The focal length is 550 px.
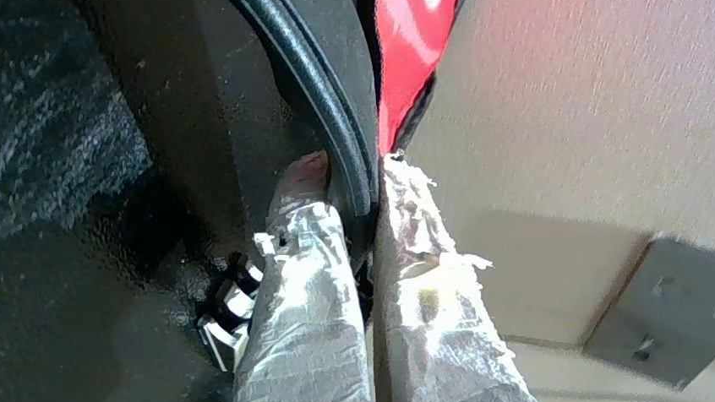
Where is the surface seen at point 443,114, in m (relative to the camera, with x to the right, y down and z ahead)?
(0.067, -0.069, 0.438)

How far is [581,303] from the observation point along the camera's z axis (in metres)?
0.530

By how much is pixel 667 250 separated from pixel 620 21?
19.3cm

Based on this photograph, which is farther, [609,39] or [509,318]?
[509,318]

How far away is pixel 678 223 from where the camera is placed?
431 millimetres

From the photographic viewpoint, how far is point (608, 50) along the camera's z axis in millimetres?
369

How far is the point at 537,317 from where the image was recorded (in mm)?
566

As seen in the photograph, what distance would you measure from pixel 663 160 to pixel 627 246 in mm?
90

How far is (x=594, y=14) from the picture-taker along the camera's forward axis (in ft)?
1.173

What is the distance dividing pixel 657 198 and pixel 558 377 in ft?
0.909

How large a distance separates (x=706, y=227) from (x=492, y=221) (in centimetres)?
15.8

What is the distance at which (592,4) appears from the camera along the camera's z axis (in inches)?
13.93

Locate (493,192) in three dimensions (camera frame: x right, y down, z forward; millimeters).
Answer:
(115, -7, 476)

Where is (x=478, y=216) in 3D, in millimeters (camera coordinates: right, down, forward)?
(108, 14, 499)

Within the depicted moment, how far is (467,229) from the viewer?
0.512 meters

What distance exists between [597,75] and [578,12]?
4.7 centimetres

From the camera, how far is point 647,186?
42.2 centimetres

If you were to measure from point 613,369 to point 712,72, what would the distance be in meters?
0.334

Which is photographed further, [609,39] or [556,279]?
[556,279]

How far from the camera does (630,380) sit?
0.570m
